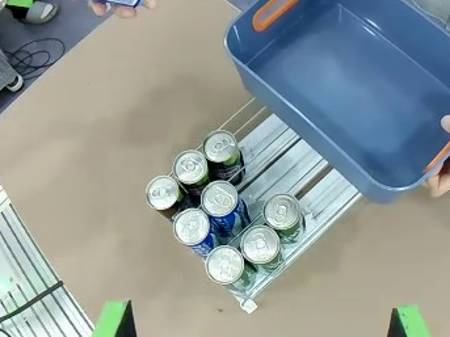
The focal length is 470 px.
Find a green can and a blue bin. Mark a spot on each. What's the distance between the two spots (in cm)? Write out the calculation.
Green can: pixel (259, 243), depth: about 61.3 cm
Blue bin: pixel (357, 72), depth: about 58.7 cm
Offset in the image plane: about 25.4 cm
Depth offset = 61.3 - 58.7 = 2.6 cm
Total distance = sqrt(offset in the image plane^2 + depth offset^2) = sqrt(25.4^2 + 2.6^2) = 25.5 cm
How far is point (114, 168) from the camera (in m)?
0.840
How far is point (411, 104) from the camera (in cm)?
56.5
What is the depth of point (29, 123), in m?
0.900
